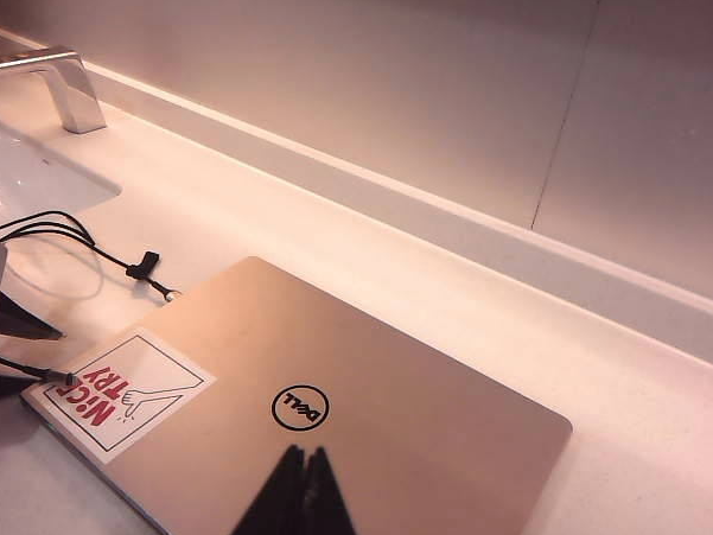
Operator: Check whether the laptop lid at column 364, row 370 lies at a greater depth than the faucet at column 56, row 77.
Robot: No.
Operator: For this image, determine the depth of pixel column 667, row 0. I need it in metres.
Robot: 0.385 m.
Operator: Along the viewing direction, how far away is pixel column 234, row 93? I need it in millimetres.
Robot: 708 mm.
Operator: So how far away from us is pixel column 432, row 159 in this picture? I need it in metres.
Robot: 0.572 m.
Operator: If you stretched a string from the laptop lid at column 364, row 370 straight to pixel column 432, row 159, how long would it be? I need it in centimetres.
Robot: 26.1 cm.
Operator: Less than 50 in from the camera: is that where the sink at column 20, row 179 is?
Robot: Yes.
